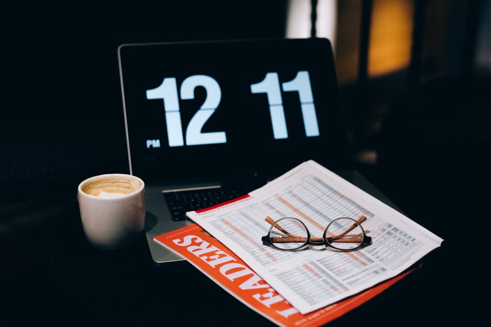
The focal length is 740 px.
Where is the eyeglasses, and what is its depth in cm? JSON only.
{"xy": [328, 238], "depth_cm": 88.0}
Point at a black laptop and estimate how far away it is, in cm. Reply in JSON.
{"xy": [226, 121], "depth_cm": 113.6}
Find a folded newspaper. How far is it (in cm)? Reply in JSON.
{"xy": [316, 213], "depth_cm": 94.9}
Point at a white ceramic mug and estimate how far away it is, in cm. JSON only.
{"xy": [112, 209], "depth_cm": 88.7}
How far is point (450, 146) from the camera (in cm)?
147.5
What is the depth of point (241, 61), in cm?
115.2
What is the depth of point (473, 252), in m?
1.017
